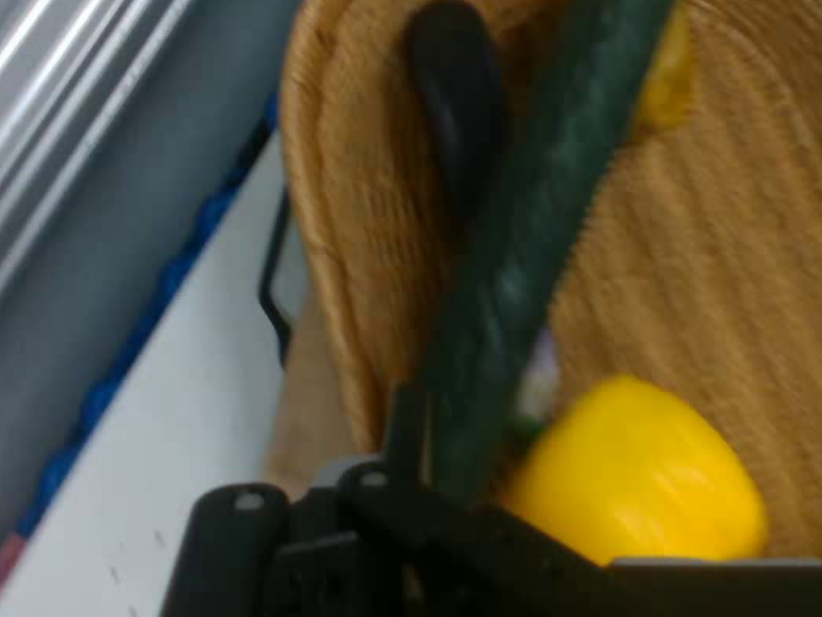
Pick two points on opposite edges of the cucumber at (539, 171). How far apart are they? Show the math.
True span ≈ 3.3 cm
Endpoints: (504, 158), (593, 192)
Apparent span = √((593 - 504)² + (192 - 158)²) = 95 px
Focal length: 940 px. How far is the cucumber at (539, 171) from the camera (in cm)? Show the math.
Depth = focal length × true span / apparent span = 940 × 3.3 / 95 = 32.7 cm
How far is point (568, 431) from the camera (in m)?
0.31
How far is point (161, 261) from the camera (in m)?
0.72
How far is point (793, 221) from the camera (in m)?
0.41
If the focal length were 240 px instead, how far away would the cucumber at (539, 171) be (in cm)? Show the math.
Depth = focal length × true span / apparent span = 240 × 3.3 / 95 = 8.3 cm
